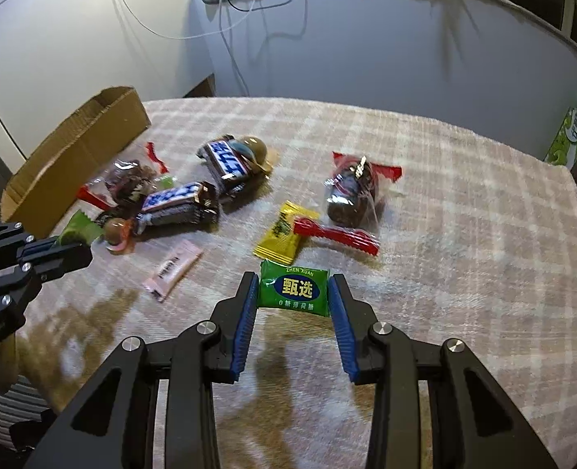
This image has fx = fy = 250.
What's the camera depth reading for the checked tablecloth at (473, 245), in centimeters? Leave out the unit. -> 14.8
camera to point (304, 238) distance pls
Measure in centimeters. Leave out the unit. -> 17.1
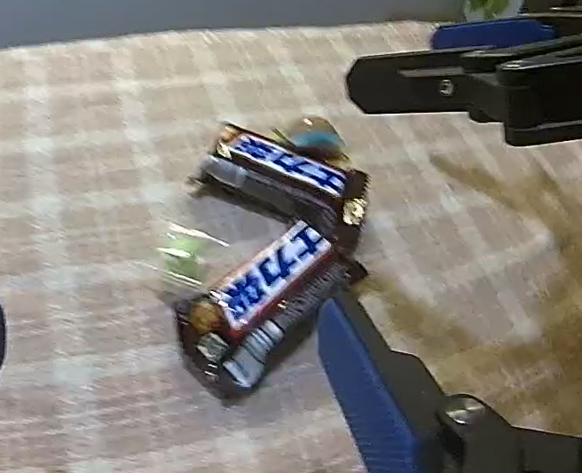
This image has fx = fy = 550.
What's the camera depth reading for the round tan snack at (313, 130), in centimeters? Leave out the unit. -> 24.3
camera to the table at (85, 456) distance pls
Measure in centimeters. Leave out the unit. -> 15.9
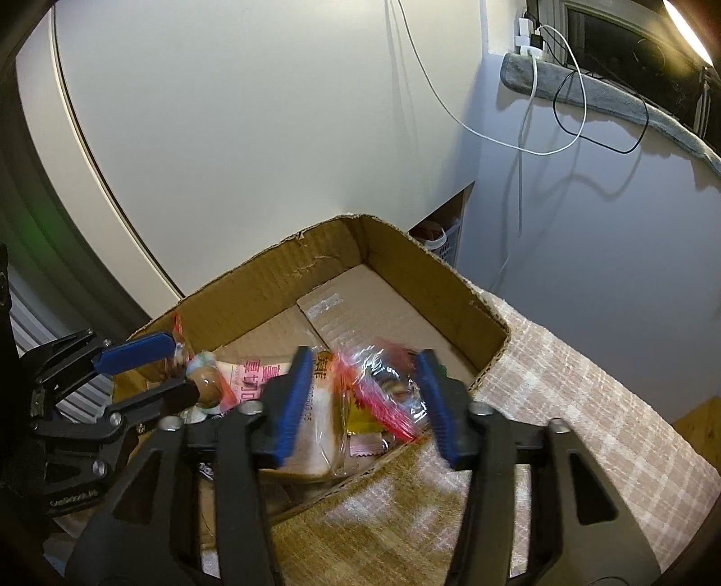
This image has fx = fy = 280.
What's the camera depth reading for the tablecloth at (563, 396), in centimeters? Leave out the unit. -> 16.2
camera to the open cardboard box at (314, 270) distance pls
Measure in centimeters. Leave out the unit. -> 24.8
